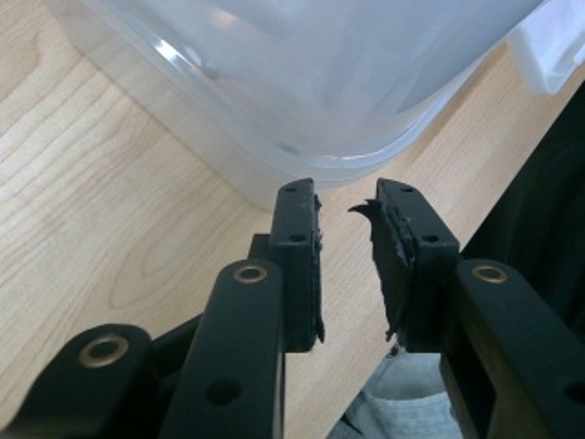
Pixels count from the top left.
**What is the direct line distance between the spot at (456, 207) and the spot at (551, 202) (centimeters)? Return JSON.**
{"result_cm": 11.0}

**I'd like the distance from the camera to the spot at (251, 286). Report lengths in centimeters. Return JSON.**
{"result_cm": 7.3}

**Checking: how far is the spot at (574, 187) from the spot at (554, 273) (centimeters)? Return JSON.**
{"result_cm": 7.6}

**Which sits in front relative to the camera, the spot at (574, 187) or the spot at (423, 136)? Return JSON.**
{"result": "spot at (423, 136)"}

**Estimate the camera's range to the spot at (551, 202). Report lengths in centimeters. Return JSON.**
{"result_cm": 29.2}

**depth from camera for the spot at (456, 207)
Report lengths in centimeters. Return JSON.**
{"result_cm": 24.0}

